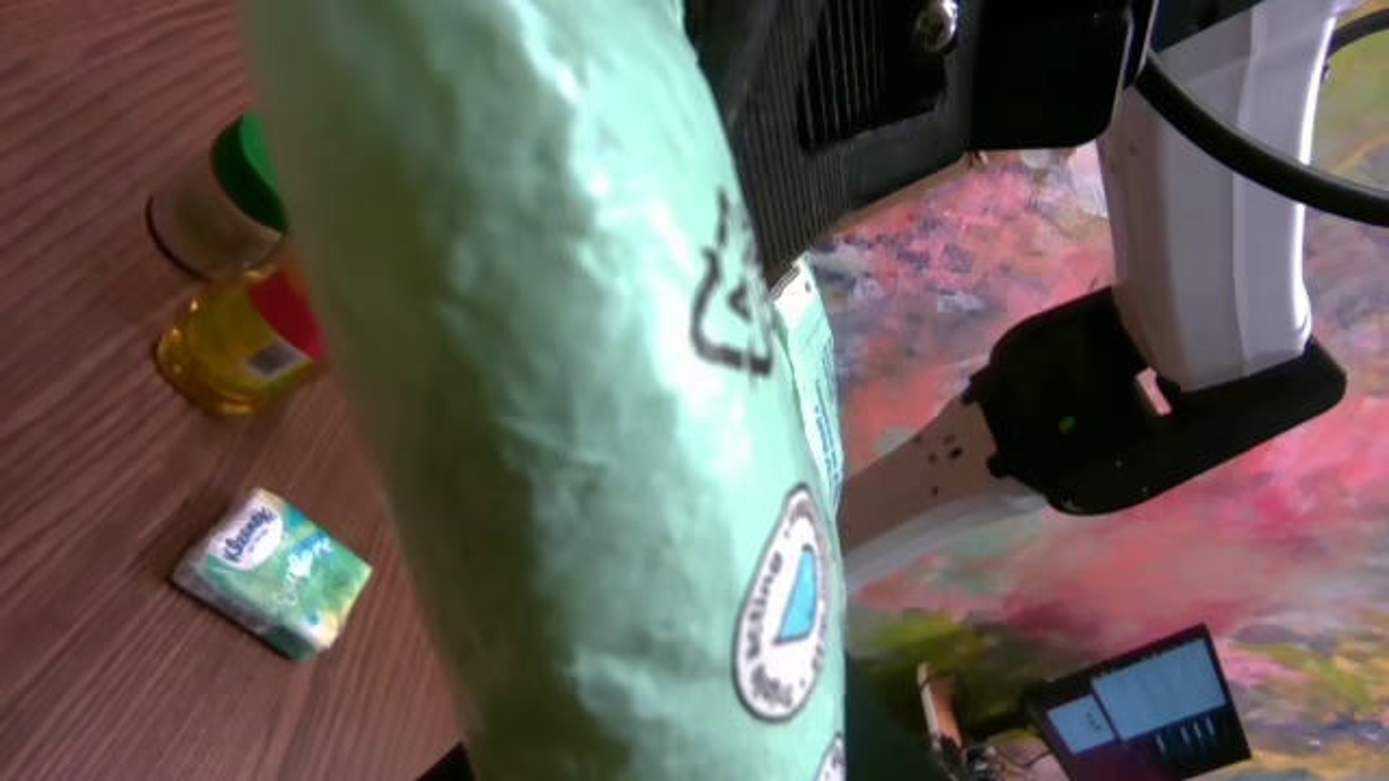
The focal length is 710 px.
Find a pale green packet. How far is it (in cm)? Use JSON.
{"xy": [268, 567], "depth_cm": 33.2}
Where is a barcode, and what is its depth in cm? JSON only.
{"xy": [276, 359], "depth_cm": 34.0}
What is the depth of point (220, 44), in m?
0.468
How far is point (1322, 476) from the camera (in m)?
1.060
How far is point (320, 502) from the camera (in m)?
0.400
